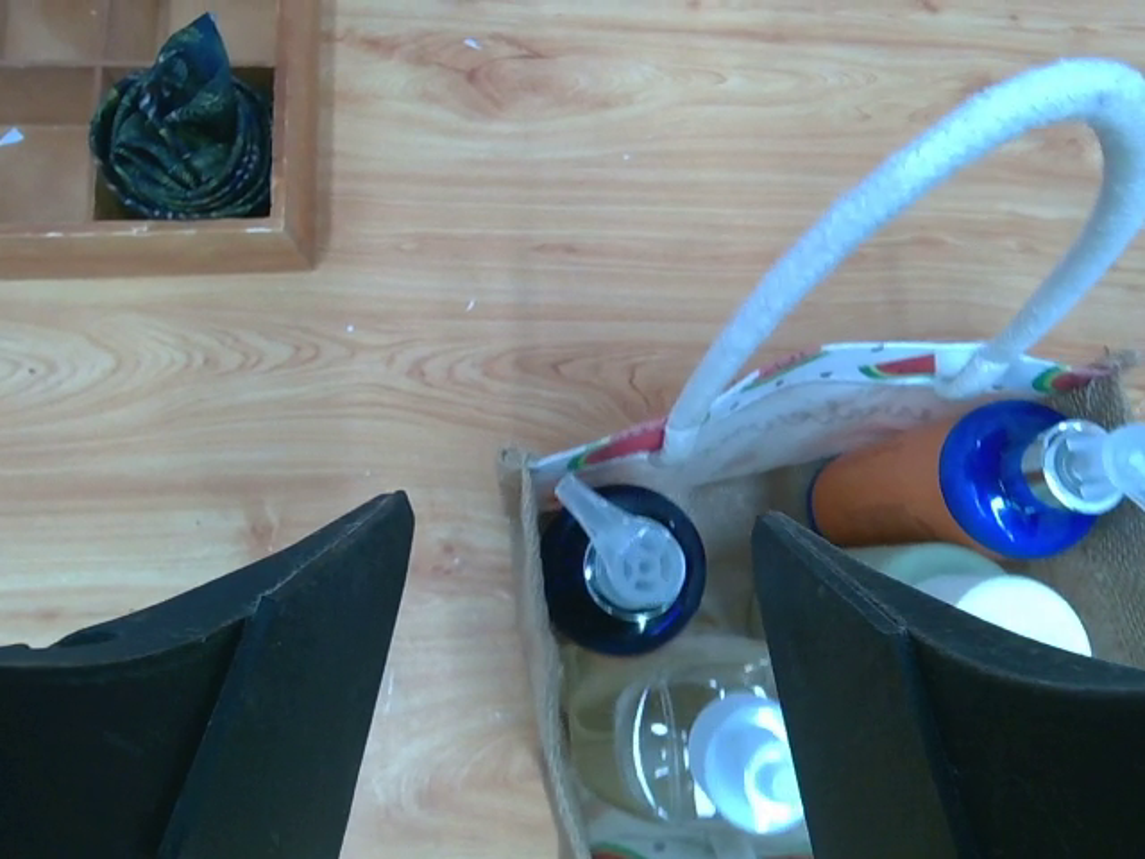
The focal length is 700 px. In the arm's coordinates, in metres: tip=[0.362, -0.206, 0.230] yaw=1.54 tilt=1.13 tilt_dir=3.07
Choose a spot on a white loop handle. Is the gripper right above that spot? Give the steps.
White loop handle: pixel (1099, 93)
Spot straight below the gripper: (564, 549)
Offset right in the image ≈ 0.070 m
Offset up in the image ≈ 0.057 m
Image right, in the arm's axes = (cos(yaw), sin(yaw)) = (cos(1.54), sin(1.54)) = (0.031, 1.000)
Image up, in the arm's axes = (-sin(yaw), cos(yaw)) = (-1.000, 0.031)
Move = offset right × image right + offset up × image up = 0.070 × (0.031, 1.000) + 0.057 × (-1.000, 0.031) = (-0.055, 0.072) m
New position = tip + move = (0.362, -0.206) + (-0.055, 0.072) = (0.307, -0.134) m
Length of the move = √((-0.055)² + 0.072²) = 0.091 m
Lined up (within 0.02 m)? 0.091 ≥ 0.02, so no
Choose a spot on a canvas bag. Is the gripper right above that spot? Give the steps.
Canvas bag: pixel (829, 403)
Spot straight below the gripper: (564, 549)
Offset right in the image ≈ 0.100 m
Offset up in the image ≈ 0.061 m
Image right, in the arm's axes = (cos(yaw), sin(yaw)) = (cos(1.54), sin(1.54)) = (0.031, 1.000)
Image up, in the arm's axes = (-sin(yaw), cos(yaw)) = (-1.000, 0.031)
Move = offset right × image right + offset up × image up = 0.100 × (0.031, 1.000) + 0.061 × (-1.000, 0.031) = (-0.058, 0.102) m
New position = tip + move = (0.362, -0.206) + (-0.058, 0.102) = (0.304, -0.104) m
Length of the move = √((-0.058)² + 0.102²) = 0.117 m
Lined up (within 0.02 m)? 0.117 ≥ 0.02, so no
